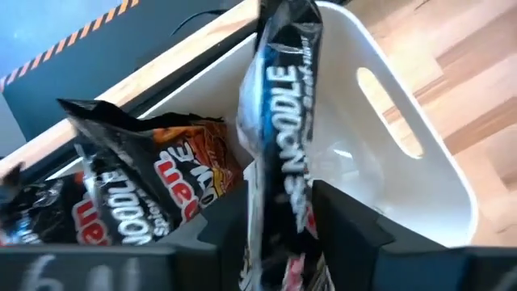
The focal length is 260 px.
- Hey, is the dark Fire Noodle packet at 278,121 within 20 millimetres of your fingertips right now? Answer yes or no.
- no
